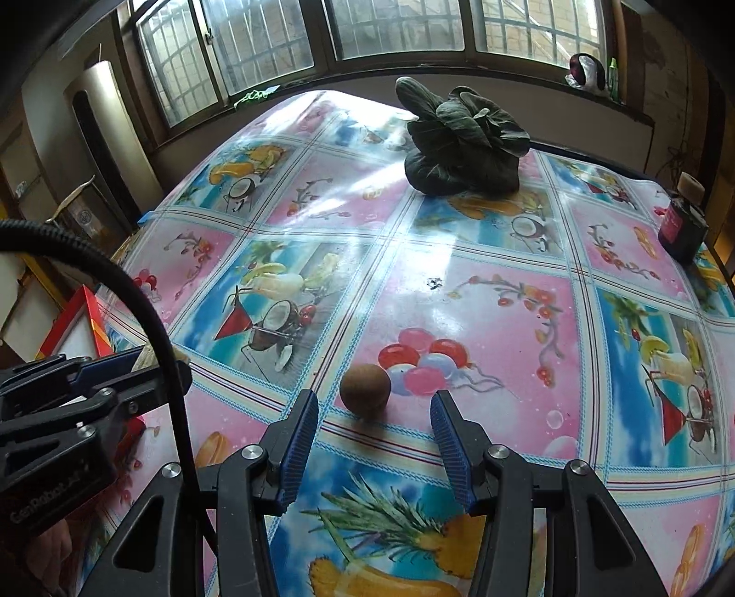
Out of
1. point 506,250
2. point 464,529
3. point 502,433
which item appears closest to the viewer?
point 464,529

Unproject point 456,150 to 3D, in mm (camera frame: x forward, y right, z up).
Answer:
(225, 83, 170)

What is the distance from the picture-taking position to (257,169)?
28.0cm

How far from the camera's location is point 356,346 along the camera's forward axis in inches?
6.20

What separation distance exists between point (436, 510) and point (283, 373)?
4.24 inches

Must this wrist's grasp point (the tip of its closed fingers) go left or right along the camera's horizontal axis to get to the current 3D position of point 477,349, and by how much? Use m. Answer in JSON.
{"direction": "right", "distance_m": 0.056}

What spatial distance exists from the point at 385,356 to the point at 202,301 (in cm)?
16.5

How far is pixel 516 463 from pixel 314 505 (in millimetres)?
91

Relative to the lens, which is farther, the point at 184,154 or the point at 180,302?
the point at 184,154

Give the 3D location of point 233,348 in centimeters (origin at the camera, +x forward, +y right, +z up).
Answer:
(17.3, -9.1, -1.5)

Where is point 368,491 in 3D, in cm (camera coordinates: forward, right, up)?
(11.2, -0.1, -7.3)

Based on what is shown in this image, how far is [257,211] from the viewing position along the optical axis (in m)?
0.266

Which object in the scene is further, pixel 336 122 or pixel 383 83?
pixel 383 83

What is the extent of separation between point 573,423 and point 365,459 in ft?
0.345

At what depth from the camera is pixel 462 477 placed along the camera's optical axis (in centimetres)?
7.3

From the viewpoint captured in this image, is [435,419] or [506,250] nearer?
[435,419]

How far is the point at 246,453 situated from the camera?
2.93 inches

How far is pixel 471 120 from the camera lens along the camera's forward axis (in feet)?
0.701

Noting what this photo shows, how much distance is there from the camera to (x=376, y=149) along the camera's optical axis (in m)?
0.306

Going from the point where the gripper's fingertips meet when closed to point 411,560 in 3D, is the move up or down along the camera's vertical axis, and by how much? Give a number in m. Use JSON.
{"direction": "down", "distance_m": 0.063}

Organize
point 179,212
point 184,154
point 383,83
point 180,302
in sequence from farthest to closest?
point 184,154 > point 383,83 > point 179,212 > point 180,302

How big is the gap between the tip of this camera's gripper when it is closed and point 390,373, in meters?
0.022

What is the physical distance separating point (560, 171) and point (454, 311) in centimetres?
29.8

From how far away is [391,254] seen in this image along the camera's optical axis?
0.661 feet

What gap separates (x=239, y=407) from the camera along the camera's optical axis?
5.74 inches

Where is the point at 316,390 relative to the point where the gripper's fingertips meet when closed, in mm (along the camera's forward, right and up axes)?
(16, -29, 3)

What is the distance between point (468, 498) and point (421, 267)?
6.00 inches
